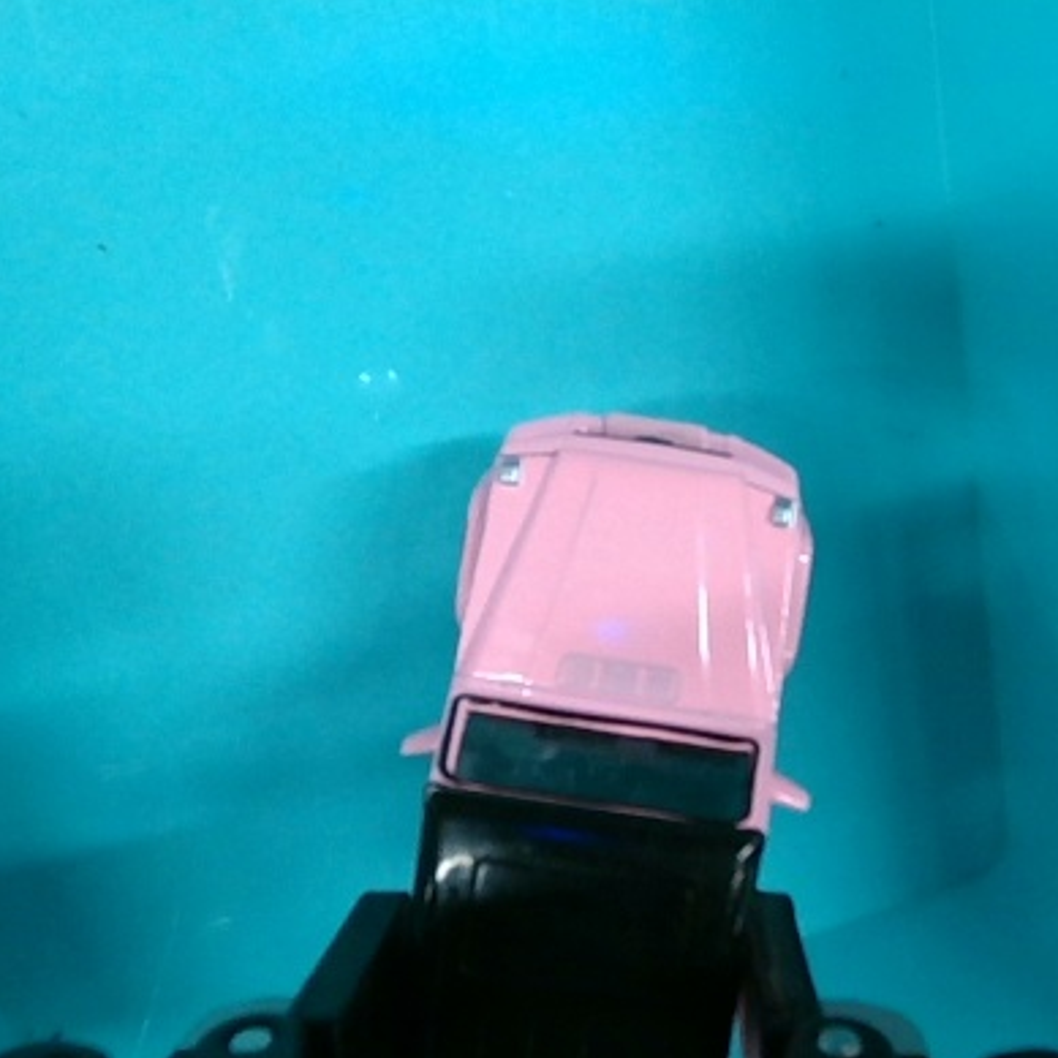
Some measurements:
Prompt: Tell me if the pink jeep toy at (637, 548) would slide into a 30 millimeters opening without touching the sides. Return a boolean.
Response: False

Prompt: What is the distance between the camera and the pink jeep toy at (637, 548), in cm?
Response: Roughly 14.3 centimeters

